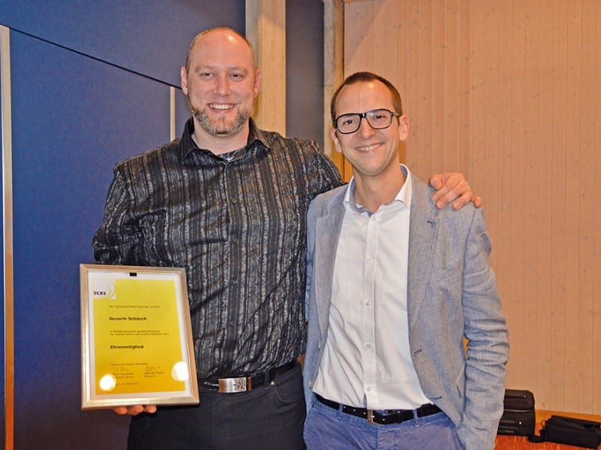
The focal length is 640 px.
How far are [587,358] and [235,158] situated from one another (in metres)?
4.47

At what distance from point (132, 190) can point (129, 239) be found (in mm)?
174

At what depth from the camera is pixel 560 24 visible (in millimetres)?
5571

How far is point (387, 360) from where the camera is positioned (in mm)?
1889

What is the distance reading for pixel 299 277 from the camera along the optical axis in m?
2.22

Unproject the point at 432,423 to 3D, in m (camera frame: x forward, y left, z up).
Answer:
(1.85, -0.39, -0.58)

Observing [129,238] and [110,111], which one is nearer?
[129,238]

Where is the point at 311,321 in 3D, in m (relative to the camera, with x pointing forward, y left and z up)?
(2.07, -0.04, -0.31)

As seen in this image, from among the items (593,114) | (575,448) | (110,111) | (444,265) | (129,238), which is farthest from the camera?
(593,114)

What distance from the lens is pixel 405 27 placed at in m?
6.07

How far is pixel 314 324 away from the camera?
205 centimetres

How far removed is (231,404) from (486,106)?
179 inches

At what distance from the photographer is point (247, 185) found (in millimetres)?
2200

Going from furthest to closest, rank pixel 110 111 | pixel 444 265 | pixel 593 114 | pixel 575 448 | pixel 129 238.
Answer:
pixel 593 114
pixel 575 448
pixel 110 111
pixel 129 238
pixel 444 265

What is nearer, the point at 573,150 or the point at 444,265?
the point at 444,265

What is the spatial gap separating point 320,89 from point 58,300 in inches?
149

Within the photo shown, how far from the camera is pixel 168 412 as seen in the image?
2076 millimetres

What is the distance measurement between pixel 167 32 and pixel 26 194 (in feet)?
4.65

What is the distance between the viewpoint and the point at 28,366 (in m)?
2.75

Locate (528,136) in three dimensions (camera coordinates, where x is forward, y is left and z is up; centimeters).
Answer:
(569, -204, 80)

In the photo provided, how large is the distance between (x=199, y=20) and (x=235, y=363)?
2616mm

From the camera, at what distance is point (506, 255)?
18.9 feet
